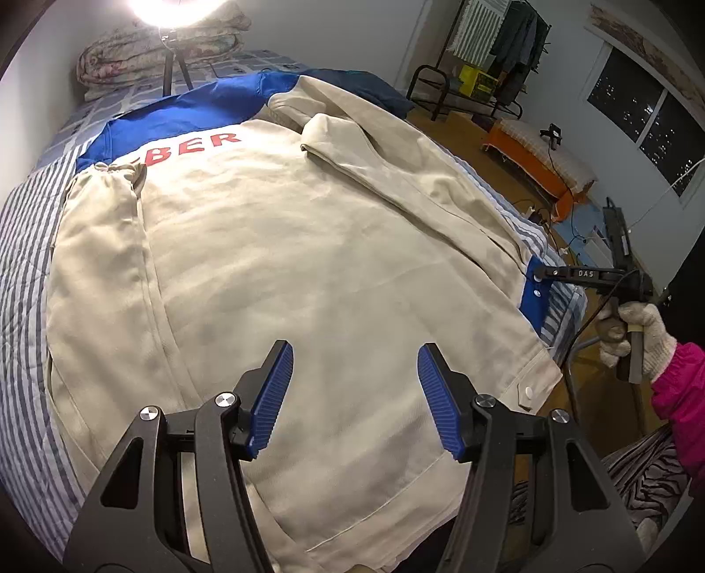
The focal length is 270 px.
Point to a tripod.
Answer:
(170, 66)

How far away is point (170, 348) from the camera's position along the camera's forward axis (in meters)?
0.169

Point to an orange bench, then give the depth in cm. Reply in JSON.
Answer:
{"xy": [529, 154], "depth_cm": 124.7}

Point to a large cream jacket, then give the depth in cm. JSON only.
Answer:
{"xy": [309, 247], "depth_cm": 25.1}

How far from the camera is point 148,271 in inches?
7.67

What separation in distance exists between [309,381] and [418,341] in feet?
0.312

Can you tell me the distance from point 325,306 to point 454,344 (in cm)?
11.7

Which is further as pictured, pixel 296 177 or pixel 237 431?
pixel 296 177

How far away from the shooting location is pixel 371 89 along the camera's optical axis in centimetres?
45.8

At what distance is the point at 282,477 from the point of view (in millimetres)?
141

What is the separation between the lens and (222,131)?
351 millimetres

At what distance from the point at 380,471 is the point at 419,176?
358 mm

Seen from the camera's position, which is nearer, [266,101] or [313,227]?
[313,227]

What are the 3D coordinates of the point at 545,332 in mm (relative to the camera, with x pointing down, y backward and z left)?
(64, -269, -238)

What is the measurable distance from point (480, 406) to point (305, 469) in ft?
0.439

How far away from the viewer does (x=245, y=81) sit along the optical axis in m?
0.355

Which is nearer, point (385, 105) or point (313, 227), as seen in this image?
point (313, 227)

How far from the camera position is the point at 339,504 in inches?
5.33

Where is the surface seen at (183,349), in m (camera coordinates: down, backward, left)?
(0.052, -0.171, 0.125)

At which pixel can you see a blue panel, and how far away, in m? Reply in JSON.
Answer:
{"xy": [536, 300], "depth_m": 0.292}

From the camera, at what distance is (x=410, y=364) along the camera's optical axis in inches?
8.13
